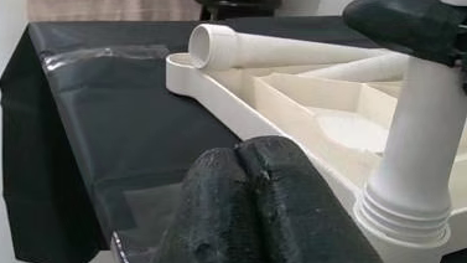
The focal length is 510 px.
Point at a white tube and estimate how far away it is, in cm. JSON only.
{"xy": [216, 46], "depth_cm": 53.5}
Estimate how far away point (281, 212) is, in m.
0.073
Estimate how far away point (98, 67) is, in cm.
63.7
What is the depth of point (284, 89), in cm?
54.5
